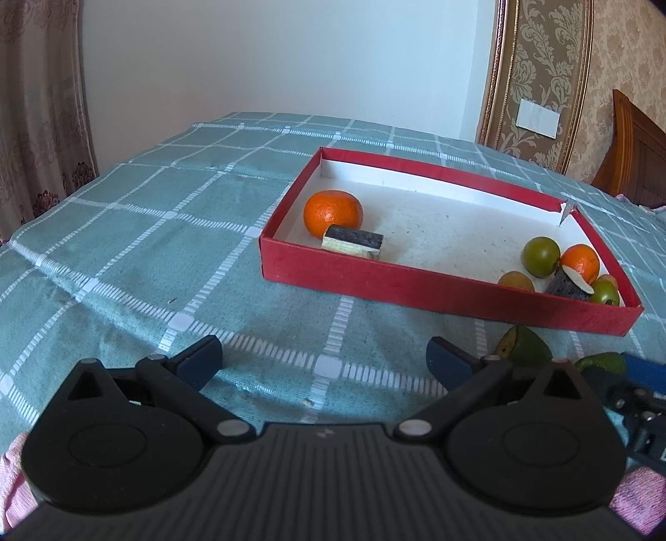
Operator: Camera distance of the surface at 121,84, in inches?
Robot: 26.6 in.
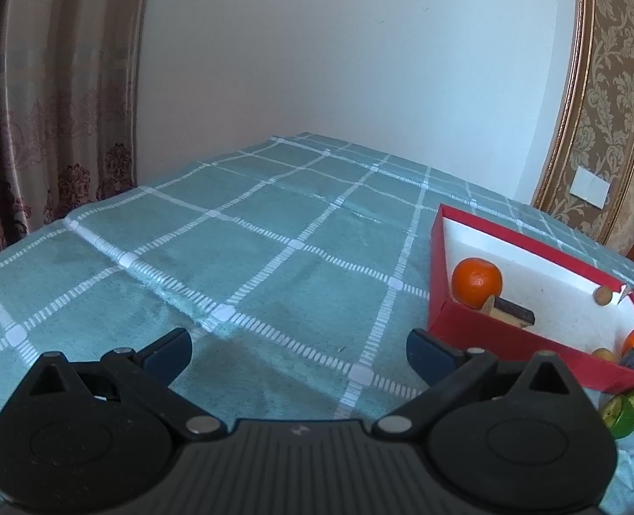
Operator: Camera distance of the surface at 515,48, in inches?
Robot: 25.4 in.
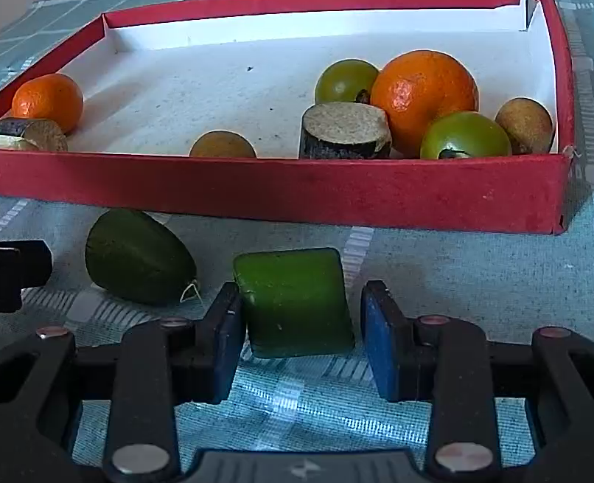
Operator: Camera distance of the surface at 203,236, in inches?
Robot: 8.6 in.
